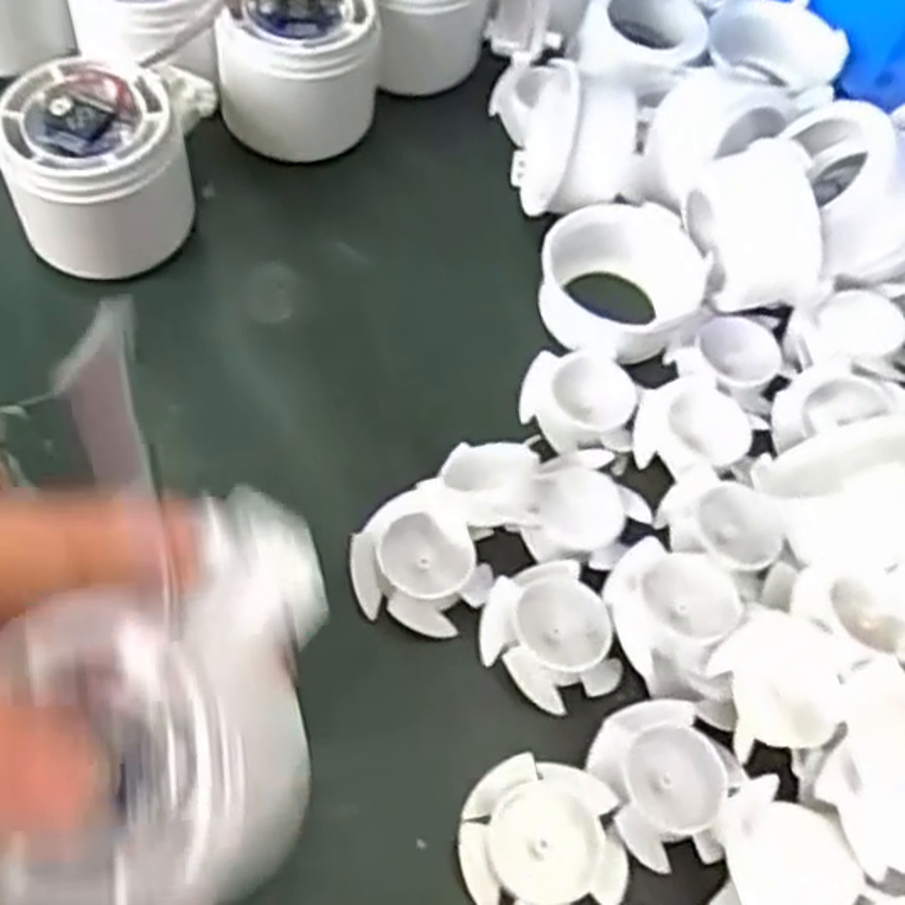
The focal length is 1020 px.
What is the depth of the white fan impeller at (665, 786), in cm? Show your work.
Opposite edges: (632, 704), (710, 863)
Real size ≈ 4.7 cm
Size in pixels = sqrt((710 - 632)^2 + (863 - 704)^2) = 177 px
Distance from the camera = focal length * real size / size in pixels = 1020 * 4.7 / 177 = 27.1 cm
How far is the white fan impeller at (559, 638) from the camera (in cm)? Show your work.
Opposite edges: (557, 560), (557, 716)
Real size ≈ 4.3 cm
Size in pixels = 716 - 560 = 156 px
Distance from the camera = focal length * real size / size in pixels = 1020 * 4.3 / 156 = 28.1 cm
